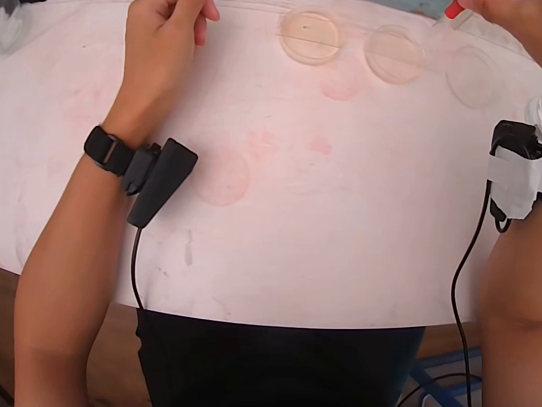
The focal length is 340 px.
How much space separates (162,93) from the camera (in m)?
0.229

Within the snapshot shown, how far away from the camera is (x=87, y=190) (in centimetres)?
22.4

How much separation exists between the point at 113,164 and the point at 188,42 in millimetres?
104

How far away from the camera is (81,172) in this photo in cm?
23.0

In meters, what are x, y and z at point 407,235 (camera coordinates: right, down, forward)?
(0.129, 0.033, 0.305)

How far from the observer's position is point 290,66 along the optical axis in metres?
0.293

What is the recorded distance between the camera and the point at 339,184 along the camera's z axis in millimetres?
296

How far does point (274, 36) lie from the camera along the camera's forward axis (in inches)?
11.39

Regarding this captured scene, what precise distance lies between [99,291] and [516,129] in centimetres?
33.7

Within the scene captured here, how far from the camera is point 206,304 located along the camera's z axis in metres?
0.292

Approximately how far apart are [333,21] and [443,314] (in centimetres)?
31.9

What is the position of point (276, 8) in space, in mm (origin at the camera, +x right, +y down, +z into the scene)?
(1, -187, 290)

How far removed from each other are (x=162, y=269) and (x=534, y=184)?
296 mm

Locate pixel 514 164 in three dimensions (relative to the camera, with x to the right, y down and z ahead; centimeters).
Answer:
(15.6, -2.1, 17.7)

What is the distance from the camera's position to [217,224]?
29.1 cm

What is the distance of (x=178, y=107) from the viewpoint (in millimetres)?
287
